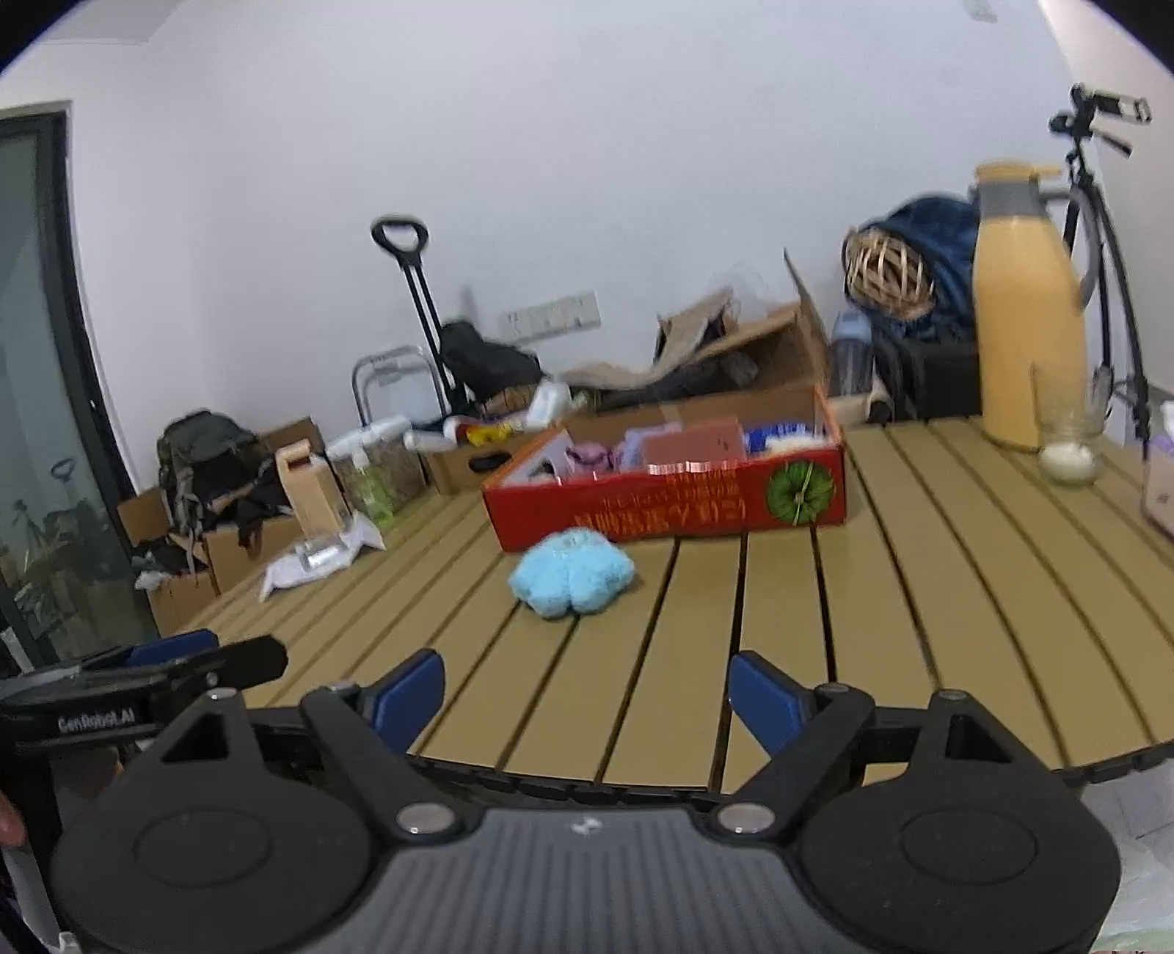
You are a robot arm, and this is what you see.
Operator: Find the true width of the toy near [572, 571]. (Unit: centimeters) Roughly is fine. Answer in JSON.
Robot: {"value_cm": 8}
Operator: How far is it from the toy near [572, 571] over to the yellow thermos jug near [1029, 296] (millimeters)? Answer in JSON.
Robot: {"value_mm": 523}
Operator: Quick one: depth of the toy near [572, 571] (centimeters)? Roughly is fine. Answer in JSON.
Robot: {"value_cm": 40}
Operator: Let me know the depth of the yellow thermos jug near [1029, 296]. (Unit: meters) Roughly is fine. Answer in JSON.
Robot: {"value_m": 0.37}
